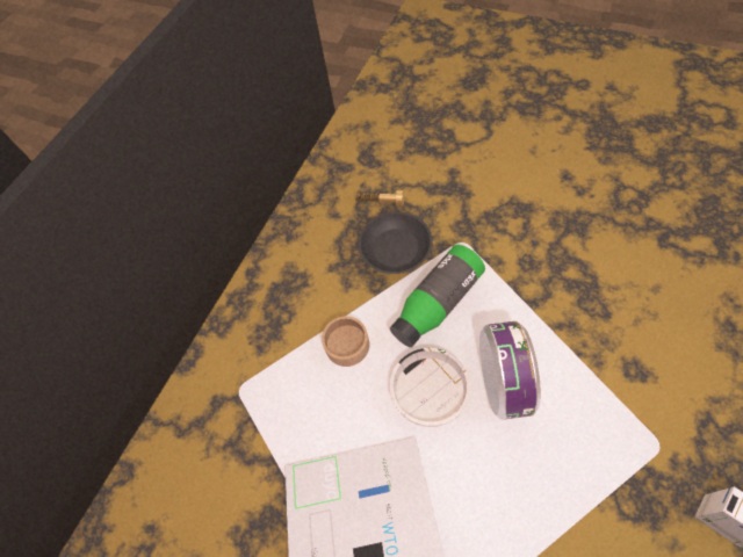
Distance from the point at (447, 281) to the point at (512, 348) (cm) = 11.0
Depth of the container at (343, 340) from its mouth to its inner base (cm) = 1.7
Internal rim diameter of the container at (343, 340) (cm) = 4.1
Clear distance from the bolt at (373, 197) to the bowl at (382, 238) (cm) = 1.8
